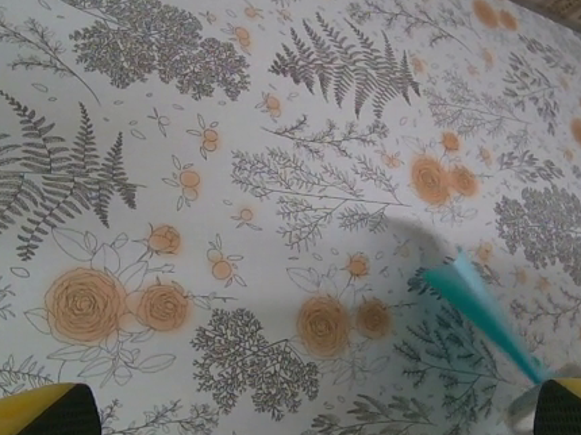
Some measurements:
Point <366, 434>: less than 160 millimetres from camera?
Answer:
nope
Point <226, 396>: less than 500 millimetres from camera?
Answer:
yep
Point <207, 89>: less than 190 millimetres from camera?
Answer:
nope
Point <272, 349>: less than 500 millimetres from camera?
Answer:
yep
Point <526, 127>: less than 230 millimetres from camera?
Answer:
nope
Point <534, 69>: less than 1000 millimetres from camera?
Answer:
yep
